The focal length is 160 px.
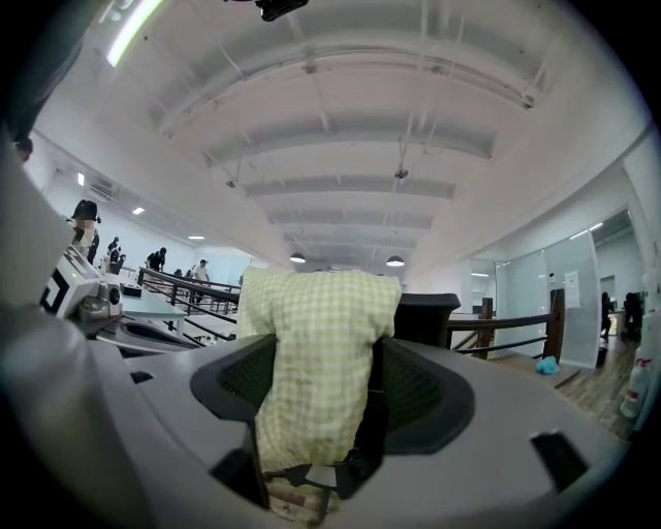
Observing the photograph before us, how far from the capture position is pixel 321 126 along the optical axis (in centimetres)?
210.4

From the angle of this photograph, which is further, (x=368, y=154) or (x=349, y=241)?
(x=349, y=241)

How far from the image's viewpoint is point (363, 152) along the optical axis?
2.534m

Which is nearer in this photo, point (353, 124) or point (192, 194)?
point (353, 124)

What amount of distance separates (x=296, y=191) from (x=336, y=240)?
2435mm

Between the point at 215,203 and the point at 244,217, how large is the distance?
1015 millimetres

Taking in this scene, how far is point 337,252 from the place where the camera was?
21.162 ft

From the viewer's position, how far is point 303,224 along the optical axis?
516.8 centimetres

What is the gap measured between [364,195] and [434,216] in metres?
2.102

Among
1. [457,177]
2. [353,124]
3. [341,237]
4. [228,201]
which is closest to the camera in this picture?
[353,124]

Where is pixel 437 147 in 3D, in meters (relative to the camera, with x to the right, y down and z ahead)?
(1.790, -1.945, 1.969)

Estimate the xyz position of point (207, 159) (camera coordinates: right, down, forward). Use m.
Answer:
(-2.842, -2.350, 2.607)

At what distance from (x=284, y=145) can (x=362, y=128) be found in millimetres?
1455

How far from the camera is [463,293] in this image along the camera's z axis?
3270mm

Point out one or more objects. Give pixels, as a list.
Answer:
- garment (320, 341)

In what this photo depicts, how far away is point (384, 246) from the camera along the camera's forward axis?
18.342 ft

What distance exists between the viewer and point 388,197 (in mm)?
3520

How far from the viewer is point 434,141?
1902 millimetres
